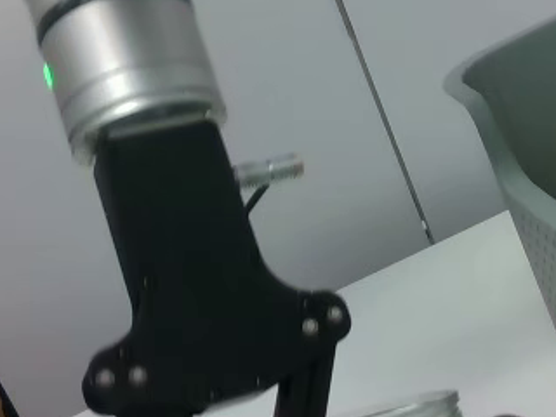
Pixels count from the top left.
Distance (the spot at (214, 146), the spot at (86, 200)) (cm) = 53.4
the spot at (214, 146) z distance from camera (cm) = 36.6
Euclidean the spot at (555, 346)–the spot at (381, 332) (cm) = 13.6
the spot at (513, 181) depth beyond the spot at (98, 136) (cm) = 9.3
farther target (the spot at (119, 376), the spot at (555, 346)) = spot at (555, 346)
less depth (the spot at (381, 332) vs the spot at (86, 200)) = spot at (381, 332)
